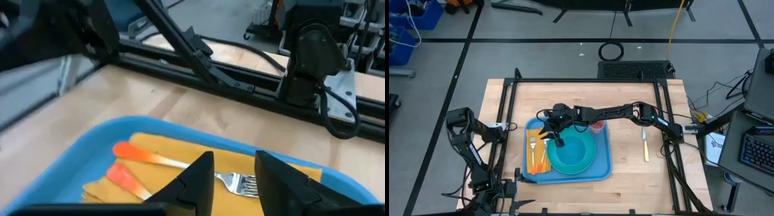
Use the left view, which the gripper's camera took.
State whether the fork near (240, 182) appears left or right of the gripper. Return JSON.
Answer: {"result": "right"}
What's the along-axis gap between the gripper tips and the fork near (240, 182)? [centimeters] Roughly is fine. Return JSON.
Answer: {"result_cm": 10}
